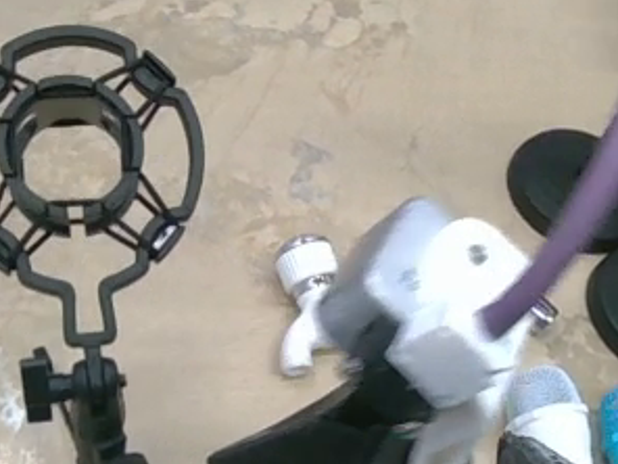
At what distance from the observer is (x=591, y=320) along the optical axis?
24.28 inches

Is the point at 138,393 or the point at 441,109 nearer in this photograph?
the point at 138,393

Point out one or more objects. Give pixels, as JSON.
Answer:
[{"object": "empty ring shock mount", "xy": [74, 166]}]

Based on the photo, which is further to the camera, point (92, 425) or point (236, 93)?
point (236, 93)

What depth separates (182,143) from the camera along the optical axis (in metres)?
0.64

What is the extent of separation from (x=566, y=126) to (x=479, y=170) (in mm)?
98

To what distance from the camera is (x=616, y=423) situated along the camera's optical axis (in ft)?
1.75

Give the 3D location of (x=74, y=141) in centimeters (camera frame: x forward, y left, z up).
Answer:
(62.4, 16.3, 6.2)

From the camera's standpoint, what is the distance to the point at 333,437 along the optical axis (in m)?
0.32

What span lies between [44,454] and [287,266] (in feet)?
0.60

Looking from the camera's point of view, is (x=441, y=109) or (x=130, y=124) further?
(x=441, y=109)

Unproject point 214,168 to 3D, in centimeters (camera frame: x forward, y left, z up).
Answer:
(63.3, 6.7, 4.4)

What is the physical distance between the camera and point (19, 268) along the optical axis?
327 millimetres

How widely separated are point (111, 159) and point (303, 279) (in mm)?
166

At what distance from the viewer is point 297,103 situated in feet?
2.25

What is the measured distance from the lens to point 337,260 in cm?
60.6

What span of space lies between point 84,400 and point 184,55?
0.42 metres

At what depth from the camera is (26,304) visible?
0.54m
